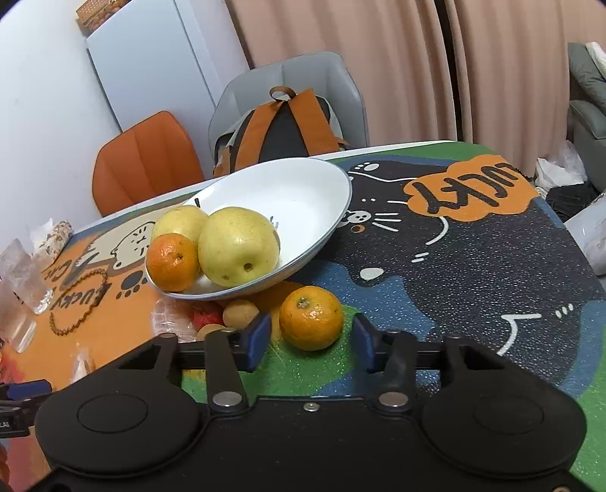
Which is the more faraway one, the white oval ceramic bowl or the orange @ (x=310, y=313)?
The white oval ceramic bowl.
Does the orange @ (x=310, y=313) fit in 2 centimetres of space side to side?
No.
